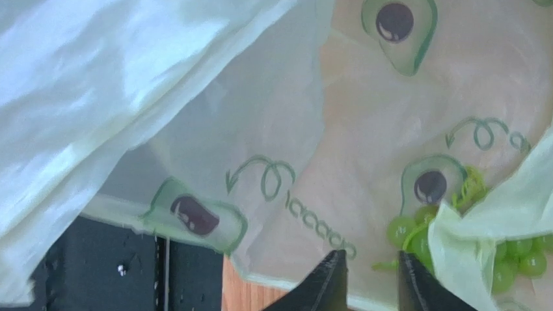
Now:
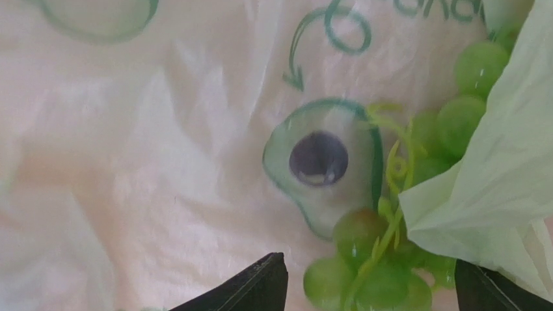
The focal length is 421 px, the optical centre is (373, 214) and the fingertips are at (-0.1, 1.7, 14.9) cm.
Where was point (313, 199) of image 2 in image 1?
[411, 204]
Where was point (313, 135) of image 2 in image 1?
[436, 172]
